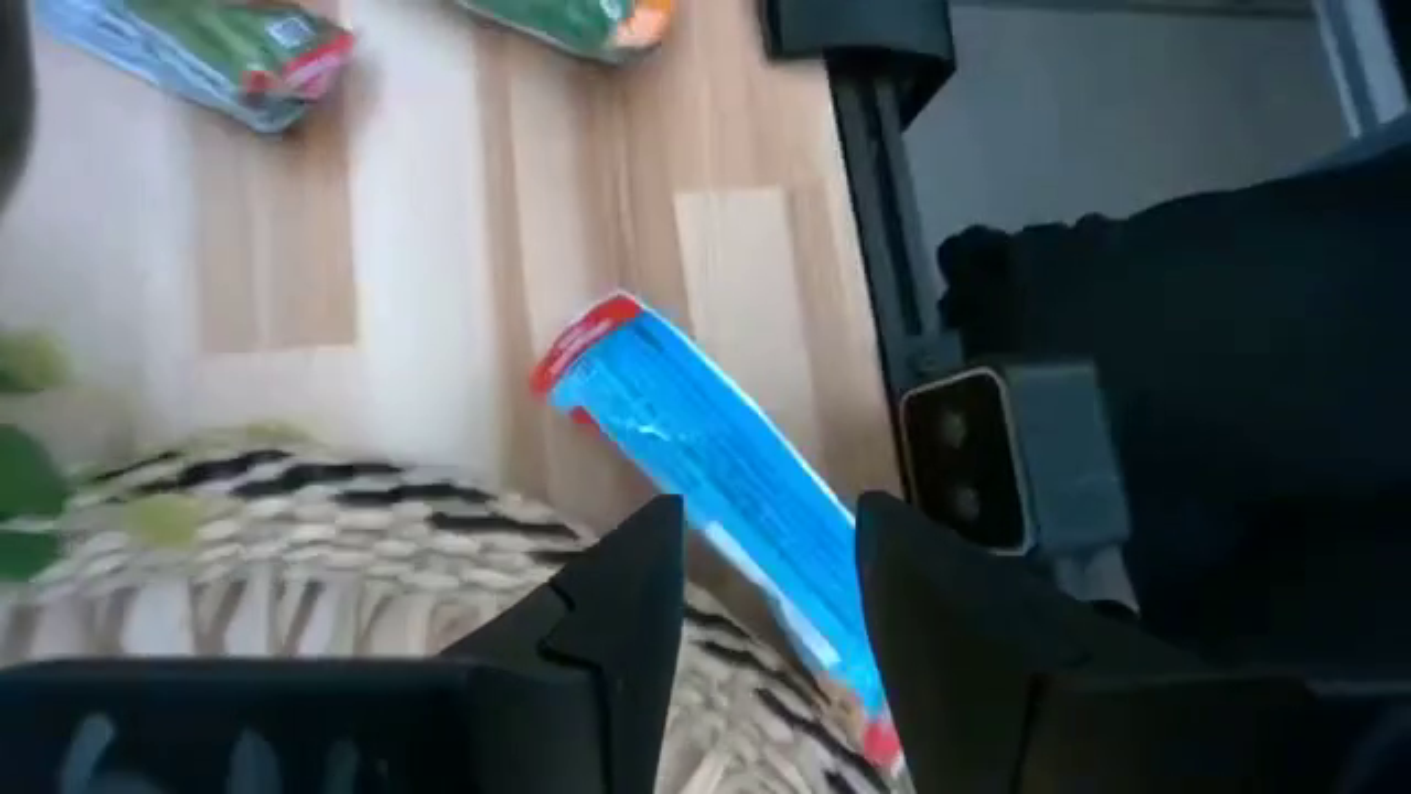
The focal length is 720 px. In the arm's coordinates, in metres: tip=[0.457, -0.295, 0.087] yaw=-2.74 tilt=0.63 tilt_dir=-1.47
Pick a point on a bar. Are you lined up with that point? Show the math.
Bar: at (695, 451)
Spot straight below the gripper: (702, 548)
Offset right in the picture ≈ -0.003 m
Offset up in the picture ≈ 0.022 m
Picture right, in the arm's axes = (cos(yaw), sin(yaw)) = (cos(-2.74), sin(-2.74)) = (-0.920, -0.391)
Picture up, in the arm's axes = (-sin(yaw), cos(yaw)) = (0.391, -0.920)
Move = offset right × picture right + offset up × picture up = -0.003 × (-0.920, -0.391) + 0.022 × (0.391, -0.920) = (0.011, -0.019) m
New position = tip + move = (0.457, -0.295) + (0.011, -0.019) = (0.468, -0.314) m
Length of the move = √(0.011² + (-0.019)²) = 0.022 m
Lined up (within 0.02 m)? 0.022 ≥ 0.02, so no
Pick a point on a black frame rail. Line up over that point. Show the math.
Black frame rail: at (869, 199)
Spot straight below the gripper: (702, 548)
Offset right in the picture ≈ 0.058 m
Offset up in the picture ≈ 0.111 m
Picture right, in the arm's axes = (cos(yaw), sin(yaw)) = (cos(-2.74), sin(-2.74)) = (-0.920, -0.391)
Picture up, in the arm's axes = (-sin(yaw), cos(yaw)) = (0.391, -0.920)
Move = offset right × picture right + offset up × picture up = 0.058 × (-0.920, -0.391) + 0.111 × (0.391, -0.920) = (-0.010, -0.125) m
New position = tip + move = (0.457, -0.295) + (-0.010, -0.125) = (0.447, -0.420) m
Length of the move = √((-0.010)² + (-0.125)²) = 0.125 m
Lined up before moving (within 0.02 m)? 0.125 ≥ 0.02, so no
